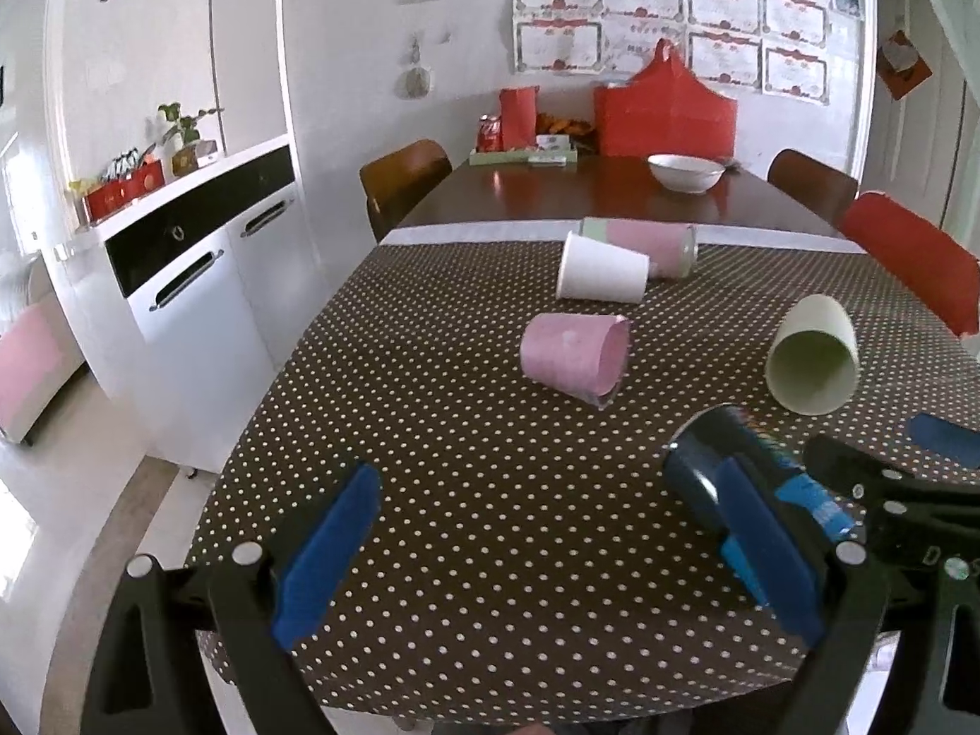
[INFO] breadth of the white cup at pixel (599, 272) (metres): 0.058
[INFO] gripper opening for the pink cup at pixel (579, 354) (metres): 0.061
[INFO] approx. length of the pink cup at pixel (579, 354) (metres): 0.088
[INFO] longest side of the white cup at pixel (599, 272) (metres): 0.089
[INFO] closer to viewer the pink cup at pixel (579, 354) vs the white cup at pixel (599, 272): pink cup
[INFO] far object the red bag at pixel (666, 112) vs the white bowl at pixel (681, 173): red bag
